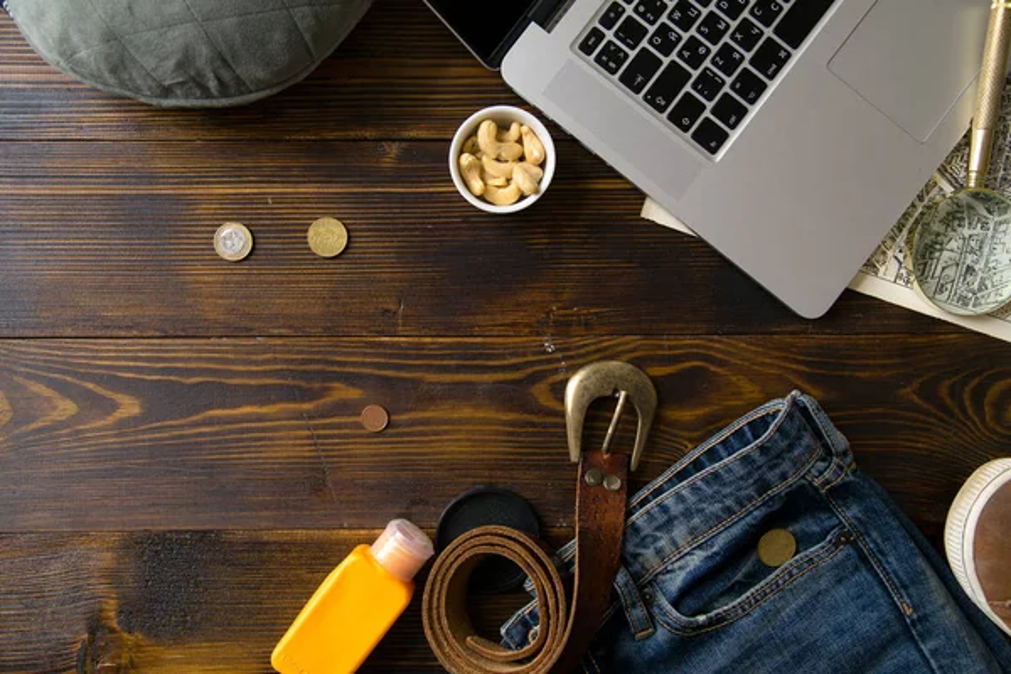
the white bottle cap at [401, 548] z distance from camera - 71.1 centimeters
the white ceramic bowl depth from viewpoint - 72.5 centimeters
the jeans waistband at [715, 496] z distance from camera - 72.6 centimeters
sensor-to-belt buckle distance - 73.3 centimeters
